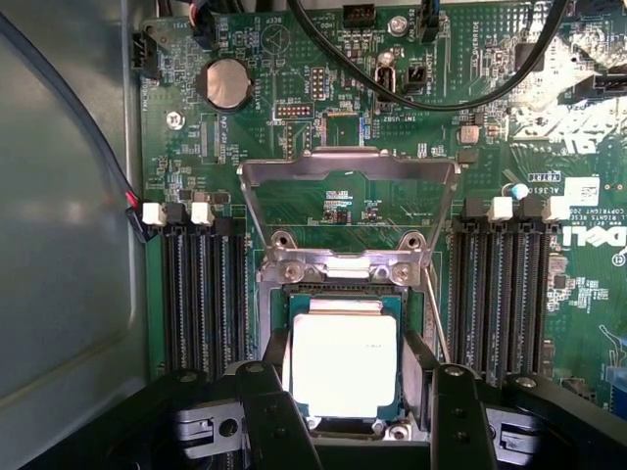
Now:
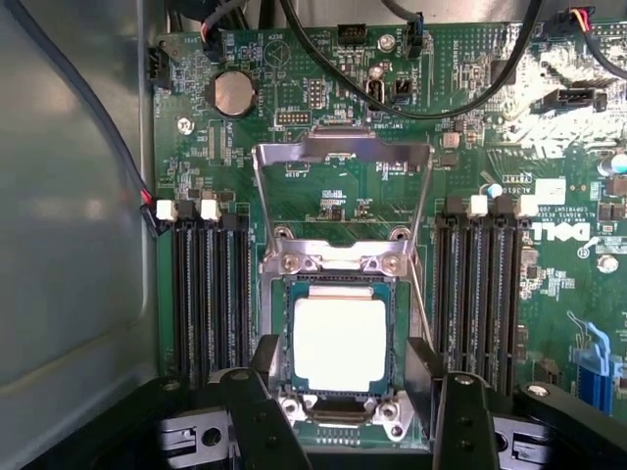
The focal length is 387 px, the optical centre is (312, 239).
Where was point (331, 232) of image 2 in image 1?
[336, 237]
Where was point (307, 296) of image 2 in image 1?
[307, 311]
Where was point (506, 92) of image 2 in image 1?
[533, 80]
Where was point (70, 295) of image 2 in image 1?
[41, 312]
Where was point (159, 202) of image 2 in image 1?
[145, 205]
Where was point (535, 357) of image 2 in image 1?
[562, 375]
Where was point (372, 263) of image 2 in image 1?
[382, 272]
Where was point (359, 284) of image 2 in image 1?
[366, 297]
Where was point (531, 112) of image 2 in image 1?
[561, 102]
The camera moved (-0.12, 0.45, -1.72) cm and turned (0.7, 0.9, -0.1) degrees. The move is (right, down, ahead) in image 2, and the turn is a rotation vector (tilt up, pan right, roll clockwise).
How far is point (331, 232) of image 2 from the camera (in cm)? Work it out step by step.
Same point in image 1: (336, 237)
Lens distortion: small
Without the rotation = (336, 237) rotated by (-0.7, -0.9, 0.1) degrees = (330, 242)
Disparity in y = 242 − 232 = 10 px
Pixels from centre = 242 − 239 = 3 px
Depth = (focal length × move down − pixels from centre × move ahead) / disparity = (387 × 0.45 − 3 × (-1.72)) / 10 = (174.15 − (-5.16)) / 10 = 179.31 / 10 = 17.9 cm
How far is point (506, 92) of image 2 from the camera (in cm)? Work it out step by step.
Same point in image 1: (533, 80)
Lens distortion: small
Without the rotation = (533, 80) rotated by (-0.7, -0.9, 0.1) degrees = (524, 87)
Disparity in x = 524 − 506 = 18 px
Pixels from centre = 524 − 312 = 212 px
Depth = (focal length × move right − pixels from centre × move ahead) / disparity = (387 × (-0.12) − 212 × (-1.72)) / 18 = (-46.44 − (-364.64)) / 18 = 318.2 / 18 = 17.7 cm
